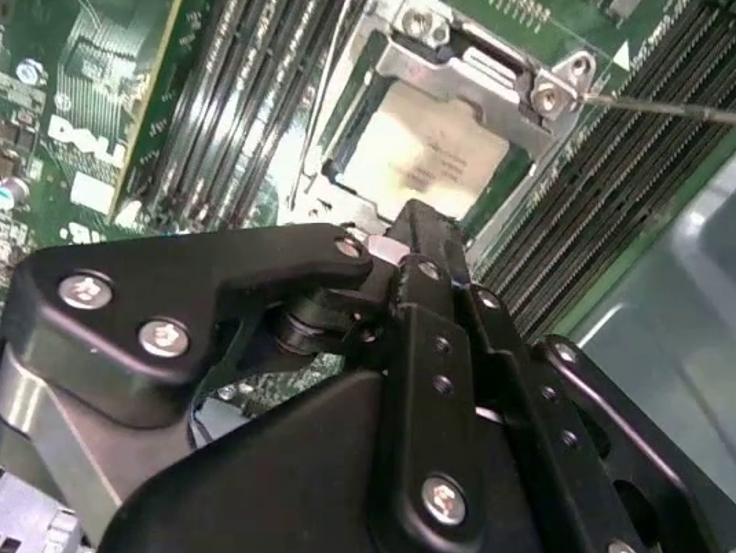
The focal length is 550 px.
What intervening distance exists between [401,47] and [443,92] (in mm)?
18

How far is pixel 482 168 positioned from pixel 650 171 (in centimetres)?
5.9

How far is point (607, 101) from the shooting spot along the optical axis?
169 millimetres

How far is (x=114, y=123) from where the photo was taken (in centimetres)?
18.0

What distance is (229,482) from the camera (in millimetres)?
61

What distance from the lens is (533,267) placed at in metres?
0.203

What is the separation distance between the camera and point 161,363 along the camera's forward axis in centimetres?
6.7

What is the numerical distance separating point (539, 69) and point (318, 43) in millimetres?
68

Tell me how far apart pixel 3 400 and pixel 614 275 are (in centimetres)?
19.3

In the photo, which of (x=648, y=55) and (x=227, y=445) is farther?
(x=648, y=55)

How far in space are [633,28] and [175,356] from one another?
16.1 cm

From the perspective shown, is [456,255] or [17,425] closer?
[17,425]

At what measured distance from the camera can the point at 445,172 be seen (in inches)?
6.96

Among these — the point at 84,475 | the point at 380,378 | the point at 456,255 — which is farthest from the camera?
the point at 456,255

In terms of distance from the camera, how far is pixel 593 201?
187 millimetres

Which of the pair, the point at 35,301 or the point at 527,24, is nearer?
the point at 35,301

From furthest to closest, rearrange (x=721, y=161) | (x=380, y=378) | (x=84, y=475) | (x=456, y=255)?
(x=721, y=161)
(x=456, y=255)
(x=380, y=378)
(x=84, y=475)

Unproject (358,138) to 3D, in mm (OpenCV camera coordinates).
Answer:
(-3, -44, 174)

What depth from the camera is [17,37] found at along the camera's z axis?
16.6 cm

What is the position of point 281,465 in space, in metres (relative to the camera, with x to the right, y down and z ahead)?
(-0.010, 0.023, 0.066)

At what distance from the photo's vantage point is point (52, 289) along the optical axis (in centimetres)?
6.8

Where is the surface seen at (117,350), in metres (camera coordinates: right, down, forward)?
(-0.030, 0.009, 0.065)
